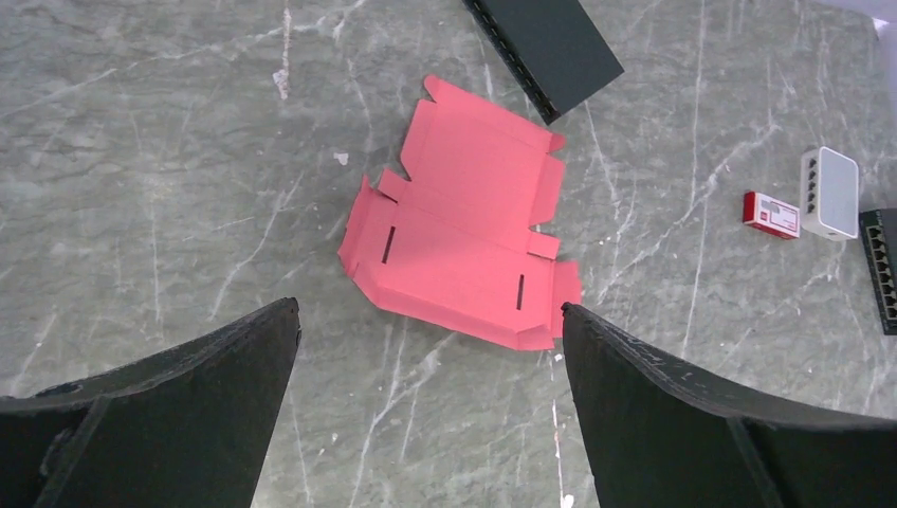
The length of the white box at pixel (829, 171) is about 11.1 cm.
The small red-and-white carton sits 51.6 cm from the camera.
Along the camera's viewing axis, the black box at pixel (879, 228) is 56.8 cm out.
